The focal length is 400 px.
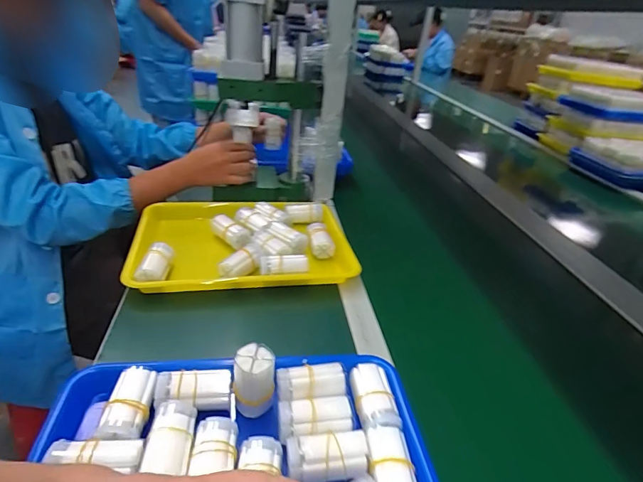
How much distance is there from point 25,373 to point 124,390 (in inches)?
23.00

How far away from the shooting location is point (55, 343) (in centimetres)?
76.1

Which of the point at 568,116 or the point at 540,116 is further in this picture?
the point at 540,116

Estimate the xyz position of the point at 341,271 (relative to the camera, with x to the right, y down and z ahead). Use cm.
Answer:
(2.9, 4.4, 58.6)

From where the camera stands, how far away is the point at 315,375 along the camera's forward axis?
40.6 cm

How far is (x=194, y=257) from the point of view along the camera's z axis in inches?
30.93

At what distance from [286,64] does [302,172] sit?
338 mm

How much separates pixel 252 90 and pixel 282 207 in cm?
21.6

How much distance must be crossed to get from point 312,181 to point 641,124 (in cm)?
122.1

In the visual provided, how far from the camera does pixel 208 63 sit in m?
1.116

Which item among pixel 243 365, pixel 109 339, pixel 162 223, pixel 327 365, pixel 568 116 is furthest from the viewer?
pixel 568 116

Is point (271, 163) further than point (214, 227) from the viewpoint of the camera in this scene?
Yes

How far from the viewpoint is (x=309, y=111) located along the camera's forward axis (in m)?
0.778

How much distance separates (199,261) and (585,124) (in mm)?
1414

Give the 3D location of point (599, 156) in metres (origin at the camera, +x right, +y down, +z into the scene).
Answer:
(0.871, -0.267, 1.251)

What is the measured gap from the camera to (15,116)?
27.37 inches

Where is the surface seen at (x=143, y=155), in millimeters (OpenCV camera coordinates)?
(-451, -217, 1010)

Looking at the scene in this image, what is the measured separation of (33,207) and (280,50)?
59.4 centimetres

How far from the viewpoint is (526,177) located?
5.381 feet

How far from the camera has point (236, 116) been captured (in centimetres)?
74.9

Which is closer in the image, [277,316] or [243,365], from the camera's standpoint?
[243,365]

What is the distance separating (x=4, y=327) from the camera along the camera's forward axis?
76.3cm

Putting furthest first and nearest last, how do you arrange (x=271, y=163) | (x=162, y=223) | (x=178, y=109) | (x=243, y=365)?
(x=178, y=109) → (x=271, y=163) → (x=162, y=223) → (x=243, y=365)
